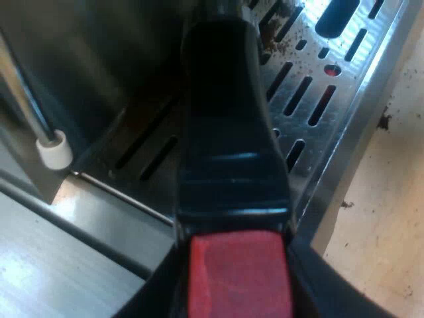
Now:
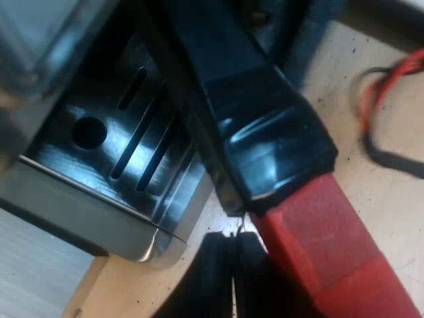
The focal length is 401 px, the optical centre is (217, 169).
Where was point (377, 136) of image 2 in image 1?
out of view
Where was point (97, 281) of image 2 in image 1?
out of view
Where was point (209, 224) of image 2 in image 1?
hidden
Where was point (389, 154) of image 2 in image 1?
out of view
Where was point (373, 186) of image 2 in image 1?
out of view
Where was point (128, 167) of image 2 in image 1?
hidden
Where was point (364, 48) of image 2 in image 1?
out of view
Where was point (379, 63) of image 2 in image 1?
out of view
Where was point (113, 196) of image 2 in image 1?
hidden
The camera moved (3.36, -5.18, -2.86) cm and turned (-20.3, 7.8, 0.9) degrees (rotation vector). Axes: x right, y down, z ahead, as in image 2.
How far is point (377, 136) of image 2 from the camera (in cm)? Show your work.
In image 1: out of view, so can't triangulate
Estimated depth: about 31.4 cm
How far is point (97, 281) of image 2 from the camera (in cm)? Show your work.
In image 1: out of view, so can't triangulate
Estimated depth: about 26.6 cm
